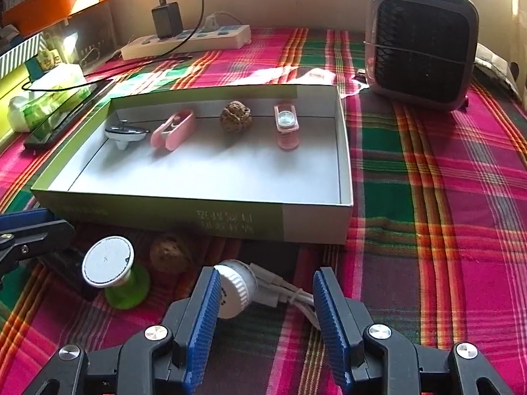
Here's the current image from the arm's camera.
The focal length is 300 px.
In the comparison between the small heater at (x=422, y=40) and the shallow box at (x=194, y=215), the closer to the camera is the shallow box.
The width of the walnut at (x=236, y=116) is 3 centimeters.
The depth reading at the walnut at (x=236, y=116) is 25 centimeters.
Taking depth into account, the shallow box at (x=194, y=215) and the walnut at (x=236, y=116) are 11 centimeters apart.
